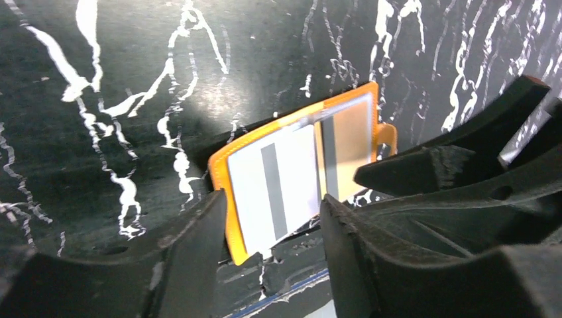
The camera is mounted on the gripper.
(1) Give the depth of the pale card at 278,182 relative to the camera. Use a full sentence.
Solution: The image puts the pale card at 278,182 at a depth of 8.3 inches.
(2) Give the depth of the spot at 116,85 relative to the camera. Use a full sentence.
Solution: The image puts the spot at 116,85 at a depth of 5.5 inches.
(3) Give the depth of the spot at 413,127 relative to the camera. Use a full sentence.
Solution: The image puts the spot at 413,127 at a depth of 11.8 inches.
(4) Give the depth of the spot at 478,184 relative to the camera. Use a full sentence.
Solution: The image puts the spot at 478,184 at a depth of 5.6 inches.
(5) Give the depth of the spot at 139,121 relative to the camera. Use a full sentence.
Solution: The image puts the spot at 139,121 at a depth of 6.0 inches.
